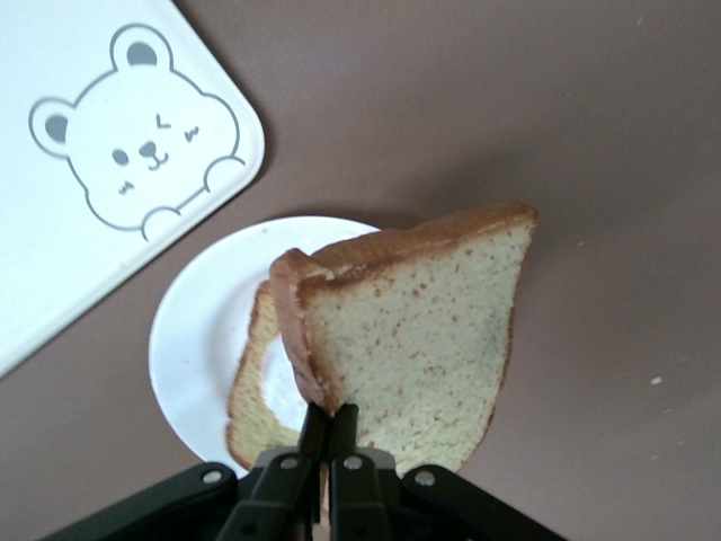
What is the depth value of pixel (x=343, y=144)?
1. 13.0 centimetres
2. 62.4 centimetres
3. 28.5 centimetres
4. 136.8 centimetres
3
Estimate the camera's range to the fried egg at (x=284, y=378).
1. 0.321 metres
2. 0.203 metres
1
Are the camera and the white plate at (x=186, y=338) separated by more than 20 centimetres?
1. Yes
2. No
1
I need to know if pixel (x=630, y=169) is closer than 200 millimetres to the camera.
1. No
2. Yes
1
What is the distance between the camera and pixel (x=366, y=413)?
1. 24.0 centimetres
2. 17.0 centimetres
2
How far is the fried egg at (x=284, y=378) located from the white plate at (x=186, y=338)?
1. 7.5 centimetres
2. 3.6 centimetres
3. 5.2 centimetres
1
